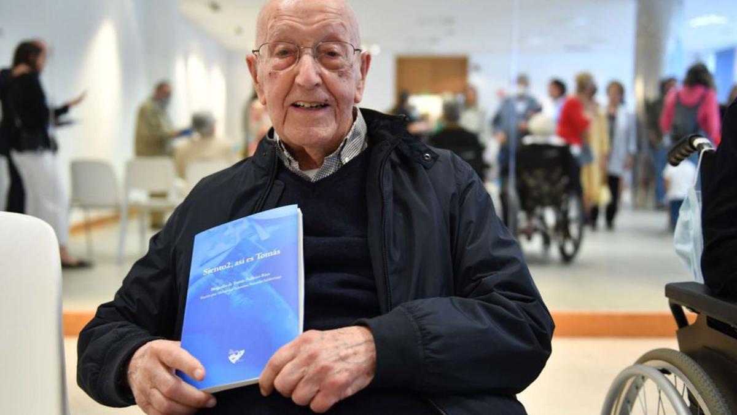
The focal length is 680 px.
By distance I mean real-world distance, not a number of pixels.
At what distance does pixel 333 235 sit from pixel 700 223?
804mm

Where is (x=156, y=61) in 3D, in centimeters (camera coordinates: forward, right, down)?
(466, -146, -100)

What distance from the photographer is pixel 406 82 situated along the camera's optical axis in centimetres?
446

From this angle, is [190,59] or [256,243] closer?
[256,243]

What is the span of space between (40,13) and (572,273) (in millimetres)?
3913

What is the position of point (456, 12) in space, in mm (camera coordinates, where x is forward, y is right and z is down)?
(4516, 586, -1294)

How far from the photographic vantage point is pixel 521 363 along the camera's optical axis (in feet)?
3.74

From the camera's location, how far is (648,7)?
14.7 ft

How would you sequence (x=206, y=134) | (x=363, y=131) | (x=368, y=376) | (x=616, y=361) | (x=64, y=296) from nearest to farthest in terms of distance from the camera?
(x=368, y=376)
(x=363, y=131)
(x=616, y=361)
(x=64, y=296)
(x=206, y=134)

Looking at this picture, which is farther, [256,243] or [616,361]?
[616,361]

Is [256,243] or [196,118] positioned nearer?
[256,243]

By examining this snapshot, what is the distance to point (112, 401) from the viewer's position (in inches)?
46.5

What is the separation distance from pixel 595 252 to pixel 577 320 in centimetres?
185

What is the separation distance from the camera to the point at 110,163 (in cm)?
462

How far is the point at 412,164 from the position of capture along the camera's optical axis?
136 centimetres

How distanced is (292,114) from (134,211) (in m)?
3.57

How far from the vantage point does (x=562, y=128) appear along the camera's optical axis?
4.77 meters

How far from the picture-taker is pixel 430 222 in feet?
4.12

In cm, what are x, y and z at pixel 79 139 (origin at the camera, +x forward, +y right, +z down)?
(459, -195, -46)

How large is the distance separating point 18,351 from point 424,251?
72 centimetres

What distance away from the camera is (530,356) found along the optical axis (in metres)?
1.14

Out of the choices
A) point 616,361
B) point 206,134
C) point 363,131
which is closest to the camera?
point 363,131

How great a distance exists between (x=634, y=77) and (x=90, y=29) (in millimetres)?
3726
